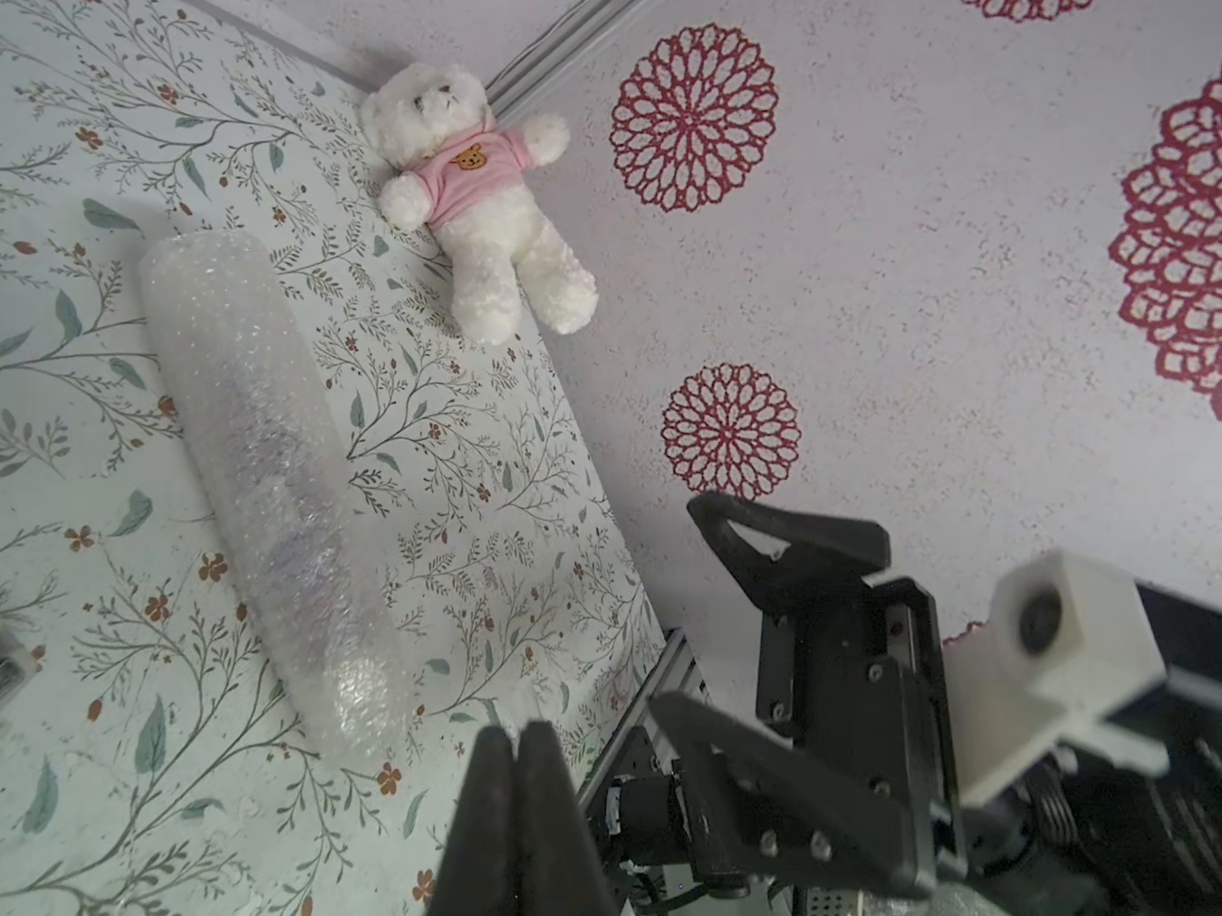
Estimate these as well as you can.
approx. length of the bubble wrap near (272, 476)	298 millimeters
